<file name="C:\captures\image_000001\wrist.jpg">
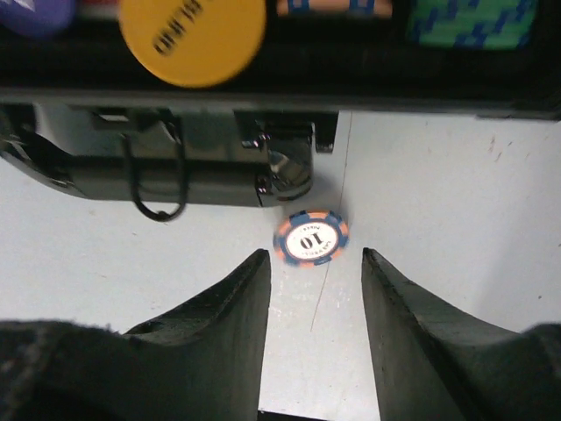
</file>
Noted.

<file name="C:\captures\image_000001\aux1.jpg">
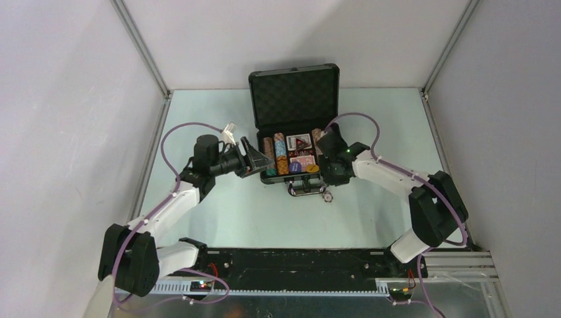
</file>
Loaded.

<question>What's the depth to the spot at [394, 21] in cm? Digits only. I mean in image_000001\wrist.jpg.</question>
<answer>11.9</answer>
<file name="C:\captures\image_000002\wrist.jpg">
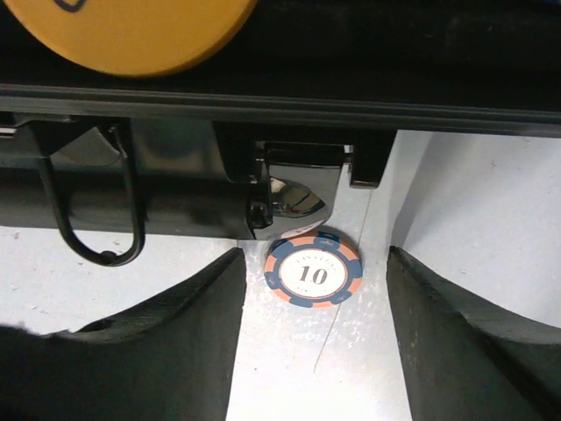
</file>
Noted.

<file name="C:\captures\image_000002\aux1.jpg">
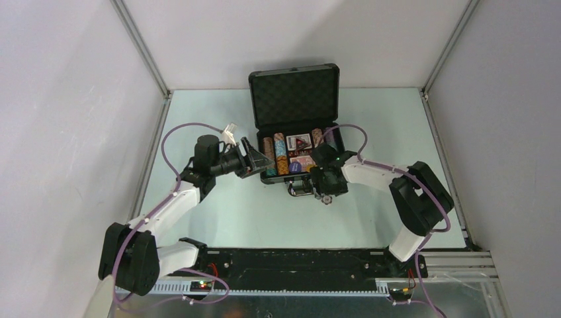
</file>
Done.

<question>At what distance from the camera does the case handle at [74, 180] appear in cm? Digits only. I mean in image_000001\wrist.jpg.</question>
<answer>18.4</answer>
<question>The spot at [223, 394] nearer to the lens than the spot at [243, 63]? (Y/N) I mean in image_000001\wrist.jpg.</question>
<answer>Y.</answer>
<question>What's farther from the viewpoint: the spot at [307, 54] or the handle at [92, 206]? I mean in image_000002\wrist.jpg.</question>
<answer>handle at [92, 206]</answer>
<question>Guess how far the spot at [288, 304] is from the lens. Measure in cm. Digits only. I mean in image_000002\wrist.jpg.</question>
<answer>16.9</answer>
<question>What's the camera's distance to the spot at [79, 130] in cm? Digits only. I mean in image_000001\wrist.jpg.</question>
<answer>19.7</answer>
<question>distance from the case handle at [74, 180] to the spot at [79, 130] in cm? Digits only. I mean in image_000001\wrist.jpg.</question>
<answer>2.9</answer>
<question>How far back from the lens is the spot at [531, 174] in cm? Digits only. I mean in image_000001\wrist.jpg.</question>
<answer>17.1</answer>
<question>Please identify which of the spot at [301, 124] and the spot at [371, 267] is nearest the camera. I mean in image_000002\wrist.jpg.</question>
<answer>spot at [301, 124]</answer>
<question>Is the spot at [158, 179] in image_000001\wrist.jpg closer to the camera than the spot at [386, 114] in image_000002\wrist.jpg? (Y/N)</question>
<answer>N.</answer>
